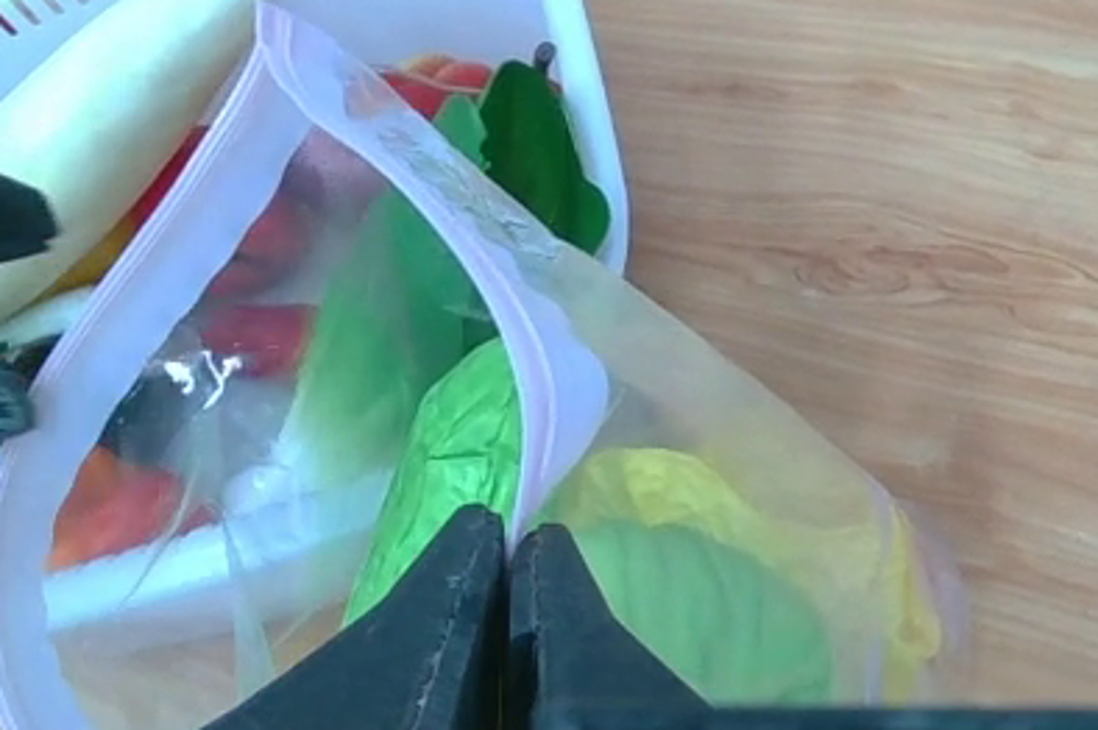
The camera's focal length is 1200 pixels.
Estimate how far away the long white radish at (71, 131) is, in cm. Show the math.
Physical size: about 6.3 cm
Edge pixels: (21, 81), (137, 197)
Apparent size = sqrt((137 - 21)^2 + (197 - 81)^2) = 164 px
Distance from the camera = focal length * physical size / apparent size = 1200 * 6.3 / 164 = 46.1 cm
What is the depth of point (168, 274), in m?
0.214
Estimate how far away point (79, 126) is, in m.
0.475
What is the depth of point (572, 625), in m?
0.104
